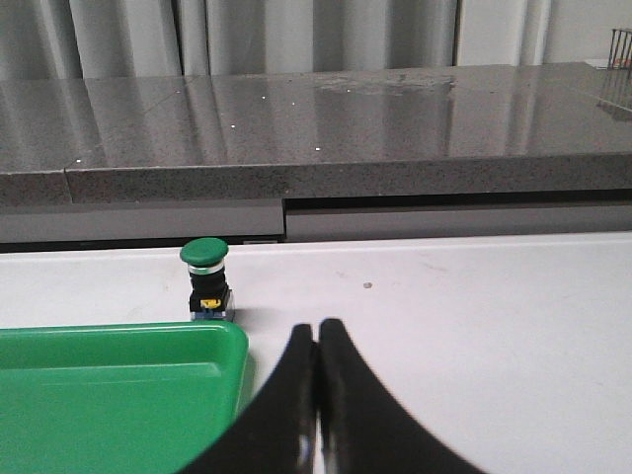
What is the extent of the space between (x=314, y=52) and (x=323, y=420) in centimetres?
105.6

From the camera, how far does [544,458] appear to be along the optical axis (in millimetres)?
302

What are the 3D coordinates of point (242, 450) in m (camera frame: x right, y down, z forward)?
(-0.009, 0.030, 0.066)

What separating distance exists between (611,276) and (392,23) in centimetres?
74.3

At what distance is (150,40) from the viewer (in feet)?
3.42

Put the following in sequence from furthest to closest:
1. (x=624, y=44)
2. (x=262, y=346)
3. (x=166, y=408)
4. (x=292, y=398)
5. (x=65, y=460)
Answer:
(x=624, y=44)
(x=262, y=346)
(x=166, y=408)
(x=65, y=460)
(x=292, y=398)

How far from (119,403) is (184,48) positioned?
88.3 cm

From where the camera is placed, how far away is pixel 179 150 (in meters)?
0.57

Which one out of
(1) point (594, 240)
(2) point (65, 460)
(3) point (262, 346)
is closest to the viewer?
(2) point (65, 460)

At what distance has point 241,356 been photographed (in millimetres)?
356

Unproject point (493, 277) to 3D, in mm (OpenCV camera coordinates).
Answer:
(179, 52, 485)

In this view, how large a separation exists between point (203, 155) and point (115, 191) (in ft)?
0.33

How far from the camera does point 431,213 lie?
21.73 inches

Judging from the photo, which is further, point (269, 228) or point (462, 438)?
point (269, 228)

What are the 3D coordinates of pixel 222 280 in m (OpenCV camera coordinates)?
(-0.075, 0.046, 0.407)

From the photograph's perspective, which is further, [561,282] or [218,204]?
[218,204]

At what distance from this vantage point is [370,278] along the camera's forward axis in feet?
1.61

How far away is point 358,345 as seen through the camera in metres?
0.40

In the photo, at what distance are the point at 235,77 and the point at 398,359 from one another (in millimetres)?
798

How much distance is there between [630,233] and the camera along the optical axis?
559 mm

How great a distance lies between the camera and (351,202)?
0.55 m

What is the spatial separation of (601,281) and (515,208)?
11.7 cm

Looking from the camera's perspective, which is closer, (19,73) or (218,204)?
(218,204)
